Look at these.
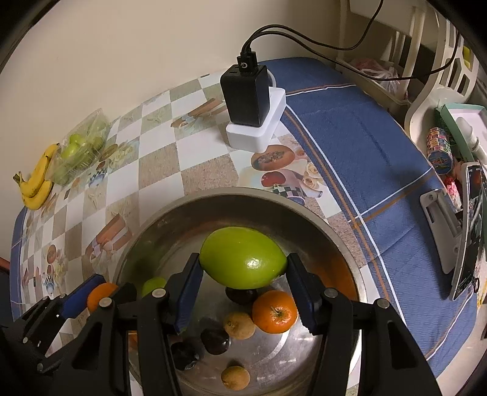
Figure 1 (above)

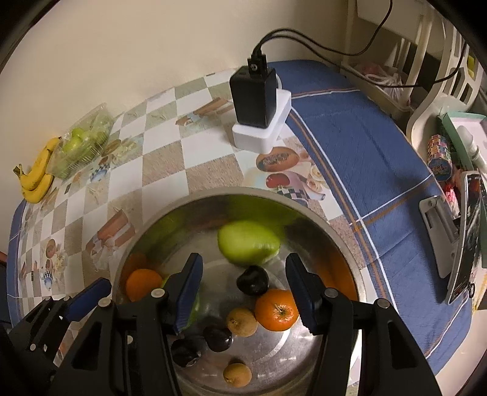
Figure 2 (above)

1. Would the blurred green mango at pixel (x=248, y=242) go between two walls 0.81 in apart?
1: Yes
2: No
2
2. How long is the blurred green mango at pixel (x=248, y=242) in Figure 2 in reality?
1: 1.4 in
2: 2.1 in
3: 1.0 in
2
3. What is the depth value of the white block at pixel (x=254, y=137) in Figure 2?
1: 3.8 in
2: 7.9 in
2
